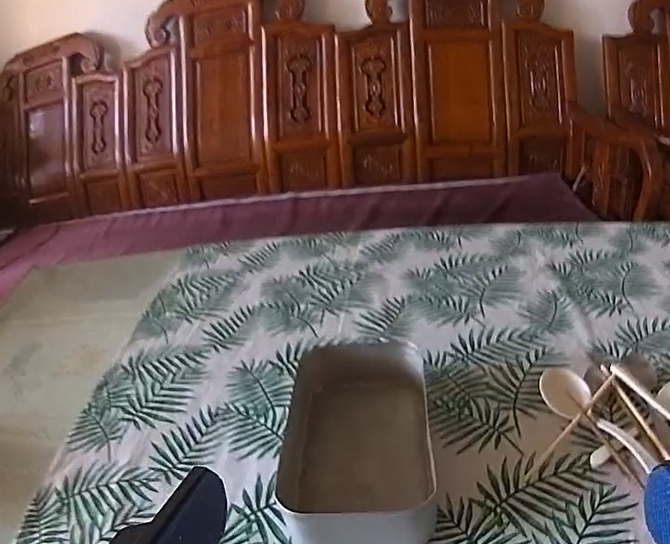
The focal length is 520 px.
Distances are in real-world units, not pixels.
distance from pixel (629, 25) to pixel (667, 189) is roughly 26.3 inches
Measured point to point, pixel (367, 464) and pixel (127, 490) are 9.2 inches apart.
Looking at pixel (629, 25) and pixel (194, 308), the one further back is pixel (629, 25).
Along the camera's viewing axis, pixel (598, 292) is 25.1 inches out.
When pixel (127, 490) and pixel (296, 35) are compared by camera distance, the farther is pixel (296, 35).
The estimated distance from pixel (598, 292) to pixel (194, 308) is 22.3 inches.
From where the picture was taken, pixel (667, 189) is about 39.1 inches away.
The range from the camera to pixel (367, 464) is 17.1 inches.
